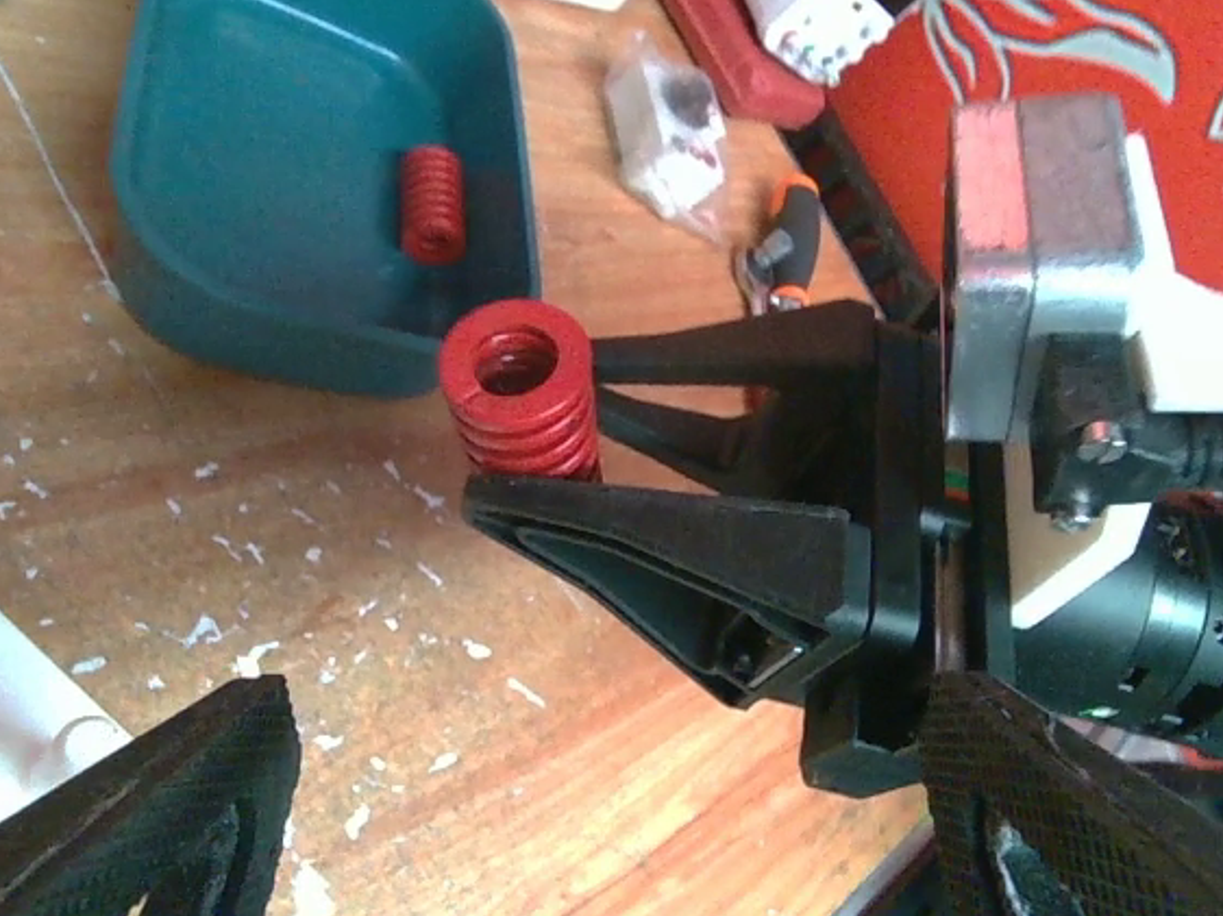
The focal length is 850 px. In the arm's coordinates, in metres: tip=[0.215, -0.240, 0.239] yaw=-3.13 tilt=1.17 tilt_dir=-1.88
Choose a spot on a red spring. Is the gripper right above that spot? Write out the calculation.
Red spring: at (516, 360)
Where the gripper would land: (161, 894)
Gap right in the image ≈ 0.006 m
Gap up in the image ≈ 0.081 m
Image right, in the arm's axes = (cos(yaw), sin(yaw)) = (cos(-3.13), sin(-3.13)) = (-1.000, -0.012)
Image up, in the arm's axes = (-sin(yaw), cos(yaw)) = (0.012, -1.000)
Move = gap right × image right + gap up × image up = 0.006 × (-1.000, -0.012) + 0.081 × (0.012, -1.000) = (-0.005, -0.081) m
New position = tip + move = (0.215, -0.240) + (-0.005, -0.081) = (0.210, -0.321) m
Distance to move = √((-0.005)² + (-0.081)²) = 0.081 m
Lined up (within 0.02 m)? 0.081 ≥ 0.02, so no
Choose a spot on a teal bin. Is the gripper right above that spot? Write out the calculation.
Teal bin: at (310, 46)
Where the gripper would land: (161, 894)
Gap right in the image ≈ -0.040 m (as if seen from straight overhead; perspective puts the point's pixel right of the landing spot)
Gap up in the image ≈ 0.376 m
Image right, in the arm's axes = (cos(yaw), sin(yaw)) = (cos(-3.13), sin(-3.13)) = (-1.000, -0.012)
Image up, in the arm's axes = (-sin(yaw), cos(yaw)) = (0.012, -1.000)
Move = gap right × image right + gap up × image up = -0.040 × (-1.000, -0.012) + 0.376 × (0.012, -1.000) = (0.045, -0.376) m
New position = tip + move = (0.215, -0.240) + (0.045, -0.376) = (0.260, -0.616) m
Distance to move = √(0.045² + (-0.376)²) = 0.379 m
Lined up (within 0.02 m)? 0.379 ≥ 0.02, so no
